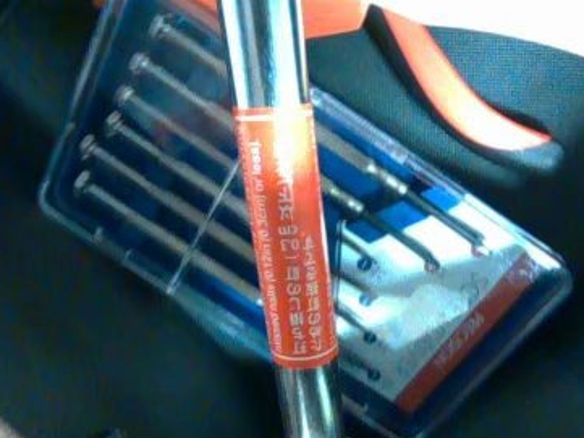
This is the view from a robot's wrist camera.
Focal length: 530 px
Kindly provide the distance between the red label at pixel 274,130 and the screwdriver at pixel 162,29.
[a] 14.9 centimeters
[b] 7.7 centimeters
b
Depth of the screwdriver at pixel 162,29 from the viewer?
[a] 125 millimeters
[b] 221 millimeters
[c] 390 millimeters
a
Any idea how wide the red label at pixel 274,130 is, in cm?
1.0 centimeters
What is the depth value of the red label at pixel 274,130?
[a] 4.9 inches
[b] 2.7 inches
b
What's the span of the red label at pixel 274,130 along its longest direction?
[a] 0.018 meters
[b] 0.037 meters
b
